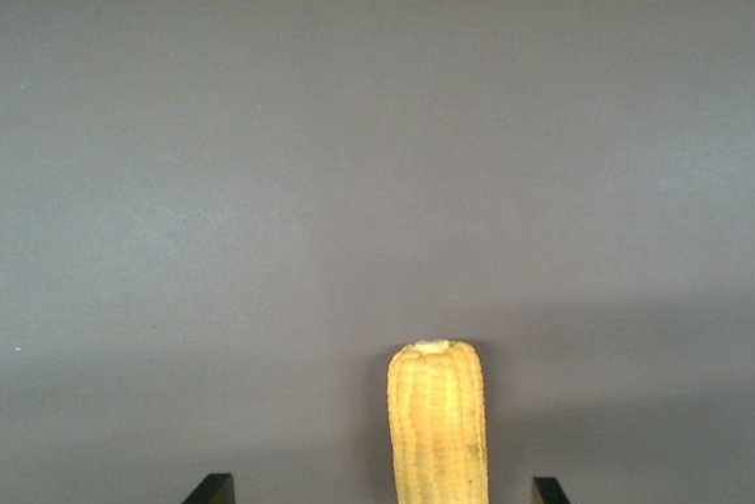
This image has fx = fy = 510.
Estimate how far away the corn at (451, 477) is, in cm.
26.1
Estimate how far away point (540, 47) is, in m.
0.269
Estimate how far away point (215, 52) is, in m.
0.271
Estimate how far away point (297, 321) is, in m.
0.284
